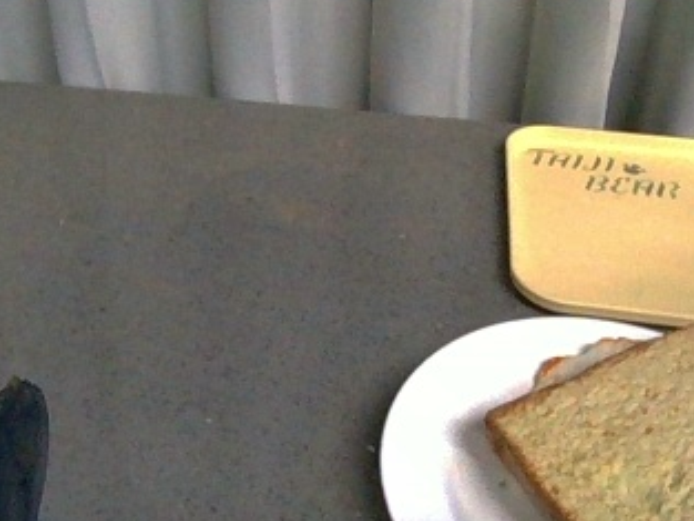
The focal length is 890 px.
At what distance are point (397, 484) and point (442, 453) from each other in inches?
1.20

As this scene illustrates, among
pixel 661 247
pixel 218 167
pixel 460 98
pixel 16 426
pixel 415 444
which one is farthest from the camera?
pixel 460 98

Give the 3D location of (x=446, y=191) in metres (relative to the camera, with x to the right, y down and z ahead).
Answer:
(0.070, -0.049, 0.630)

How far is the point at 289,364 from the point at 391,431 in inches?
3.60

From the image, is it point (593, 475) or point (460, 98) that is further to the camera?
point (460, 98)

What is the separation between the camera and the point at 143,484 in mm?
396

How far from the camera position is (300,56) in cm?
70.3

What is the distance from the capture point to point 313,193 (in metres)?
0.623

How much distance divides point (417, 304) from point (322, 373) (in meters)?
0.081

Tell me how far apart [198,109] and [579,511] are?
1.651 ft

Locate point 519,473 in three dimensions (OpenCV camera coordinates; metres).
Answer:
(0.070, 0.086, 0.363)

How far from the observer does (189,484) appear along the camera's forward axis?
1.301 ft

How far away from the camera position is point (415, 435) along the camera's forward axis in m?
0.396

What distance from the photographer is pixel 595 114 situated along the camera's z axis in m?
0.697

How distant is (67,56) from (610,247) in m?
0.447

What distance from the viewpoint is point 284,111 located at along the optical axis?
2.410 feet

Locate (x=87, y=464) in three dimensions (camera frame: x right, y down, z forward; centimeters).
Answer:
(-11.9, 9.3, 40.5)

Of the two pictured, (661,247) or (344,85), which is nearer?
(661,247)

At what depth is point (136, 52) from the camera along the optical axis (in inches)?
27.95

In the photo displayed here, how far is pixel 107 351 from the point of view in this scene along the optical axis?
472mm

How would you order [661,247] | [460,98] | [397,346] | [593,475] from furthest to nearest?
[460,98] > [661,247] > [397,346] > [593,475]

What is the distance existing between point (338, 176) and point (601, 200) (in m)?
0.186

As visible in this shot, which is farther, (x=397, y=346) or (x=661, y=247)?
(x=661, y=247)
